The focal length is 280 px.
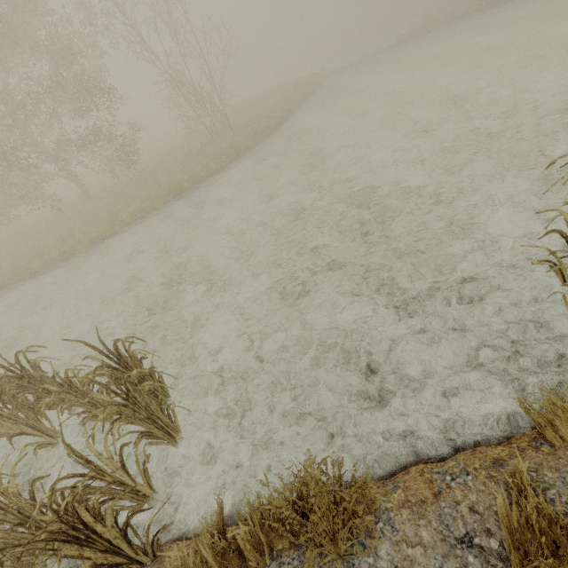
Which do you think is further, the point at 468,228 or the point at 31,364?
the point at 468,228

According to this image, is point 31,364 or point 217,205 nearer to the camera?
point 31,364

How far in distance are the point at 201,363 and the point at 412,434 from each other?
337 cm

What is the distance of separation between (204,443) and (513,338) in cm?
403

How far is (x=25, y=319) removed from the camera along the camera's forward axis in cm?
913

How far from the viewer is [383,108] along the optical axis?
13.0 m

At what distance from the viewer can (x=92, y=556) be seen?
220cm

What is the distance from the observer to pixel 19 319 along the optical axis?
9.31m

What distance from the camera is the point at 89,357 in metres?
3.49

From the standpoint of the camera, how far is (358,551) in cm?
193

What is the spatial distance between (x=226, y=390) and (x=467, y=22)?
34.4 metres

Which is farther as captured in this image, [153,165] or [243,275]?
[153,165]

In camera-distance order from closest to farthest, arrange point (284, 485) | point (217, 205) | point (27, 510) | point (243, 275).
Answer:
1. point (284, 485)
2. point (27, 510)
3. point (243, 275)
4. point (217, 205)

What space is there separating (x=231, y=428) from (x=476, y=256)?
447 centimetres

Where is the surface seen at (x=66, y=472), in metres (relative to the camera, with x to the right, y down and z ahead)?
(-3.20, 2.77, 4.18)

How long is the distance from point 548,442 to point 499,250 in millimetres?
3102

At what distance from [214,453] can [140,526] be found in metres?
1.04

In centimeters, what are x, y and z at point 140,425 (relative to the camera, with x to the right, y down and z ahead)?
(-162, 160, 321)

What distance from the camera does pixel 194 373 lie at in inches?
187

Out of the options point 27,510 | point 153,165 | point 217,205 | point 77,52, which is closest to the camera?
point 27,510

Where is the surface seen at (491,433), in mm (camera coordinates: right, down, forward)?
(1944, 1403, 2664)

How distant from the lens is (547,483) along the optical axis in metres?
1.87

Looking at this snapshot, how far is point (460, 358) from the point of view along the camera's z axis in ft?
11.1
